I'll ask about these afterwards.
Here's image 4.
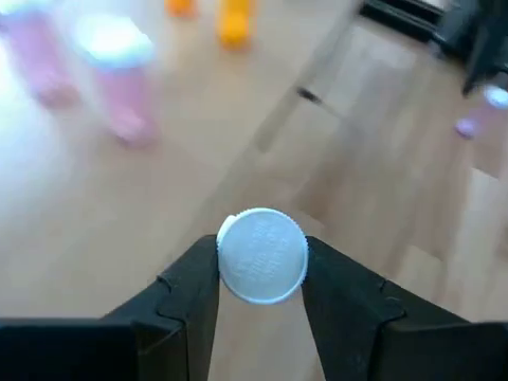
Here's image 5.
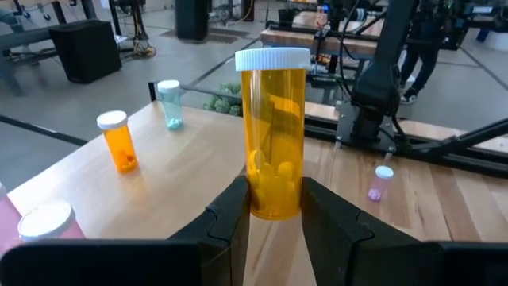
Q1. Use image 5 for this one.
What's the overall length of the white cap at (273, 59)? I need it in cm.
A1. That's around 2.6 cm.

